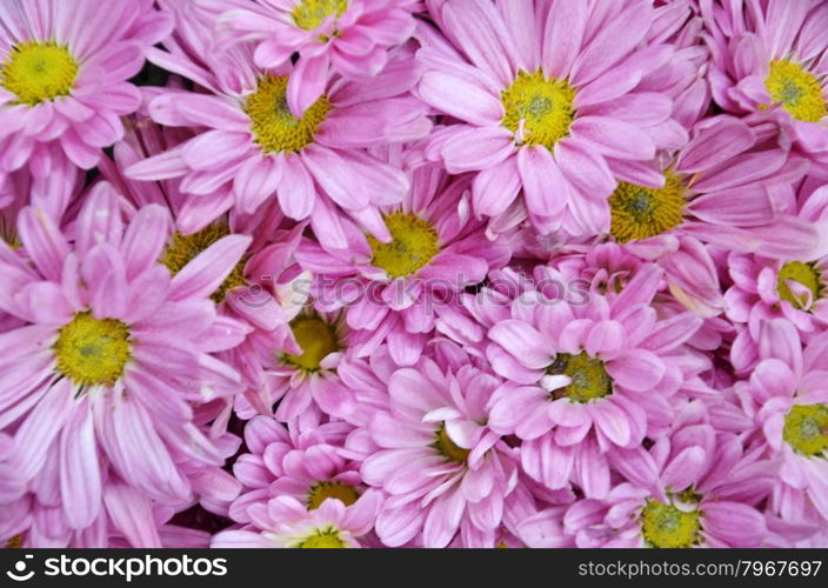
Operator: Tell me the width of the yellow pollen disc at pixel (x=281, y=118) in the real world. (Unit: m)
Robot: 0.016
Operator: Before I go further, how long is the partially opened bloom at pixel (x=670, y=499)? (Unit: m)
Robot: 0.050
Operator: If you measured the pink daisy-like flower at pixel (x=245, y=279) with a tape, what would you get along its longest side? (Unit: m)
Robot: 0.058
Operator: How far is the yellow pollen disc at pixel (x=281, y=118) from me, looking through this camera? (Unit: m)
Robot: 0.272
